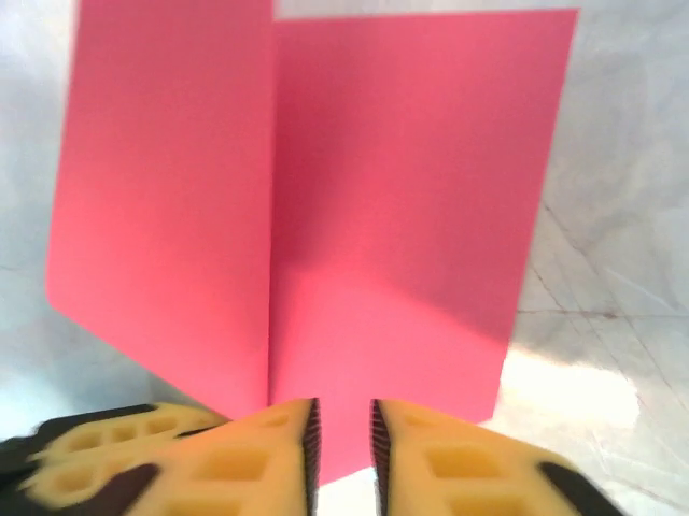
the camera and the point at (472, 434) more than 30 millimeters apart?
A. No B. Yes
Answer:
B
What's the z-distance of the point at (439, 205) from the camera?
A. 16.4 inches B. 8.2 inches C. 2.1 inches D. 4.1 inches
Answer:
D
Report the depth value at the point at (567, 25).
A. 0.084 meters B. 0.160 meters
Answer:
A
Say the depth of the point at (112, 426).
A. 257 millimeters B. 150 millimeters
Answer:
B
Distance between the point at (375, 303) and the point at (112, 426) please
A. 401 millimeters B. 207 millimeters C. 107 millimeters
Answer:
C
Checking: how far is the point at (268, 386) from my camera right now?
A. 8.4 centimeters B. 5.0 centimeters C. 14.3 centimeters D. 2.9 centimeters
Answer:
C
